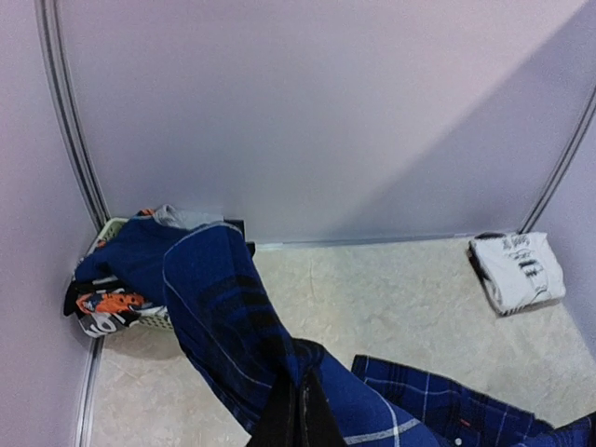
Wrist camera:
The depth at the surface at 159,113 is 49.4cm.
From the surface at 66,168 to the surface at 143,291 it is 29.6cm.
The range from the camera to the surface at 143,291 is 40.6cm.
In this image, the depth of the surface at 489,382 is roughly 48.8cm.
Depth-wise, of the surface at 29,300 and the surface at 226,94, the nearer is the surface at 29,300.
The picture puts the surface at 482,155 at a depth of 64.2cm.
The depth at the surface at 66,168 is 47.7cm.
